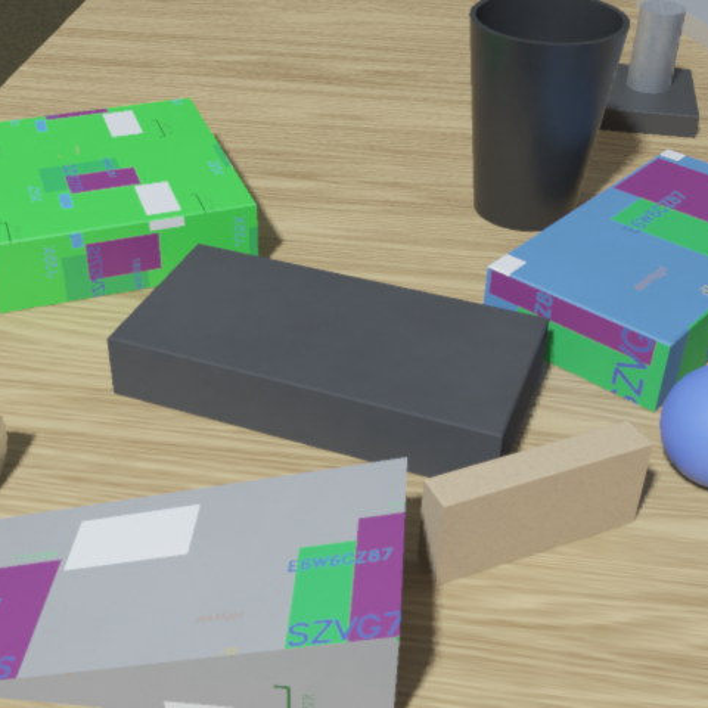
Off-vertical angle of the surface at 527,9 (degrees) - 7°
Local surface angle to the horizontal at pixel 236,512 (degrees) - 17°
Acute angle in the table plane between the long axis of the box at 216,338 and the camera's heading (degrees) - 71°
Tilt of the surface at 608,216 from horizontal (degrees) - 0°
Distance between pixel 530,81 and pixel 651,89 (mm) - 192mm
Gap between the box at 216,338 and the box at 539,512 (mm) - 16mm
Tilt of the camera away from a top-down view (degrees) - 54°
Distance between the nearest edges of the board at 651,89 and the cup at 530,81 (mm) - 81mm
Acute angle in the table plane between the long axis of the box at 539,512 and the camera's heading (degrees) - 64°
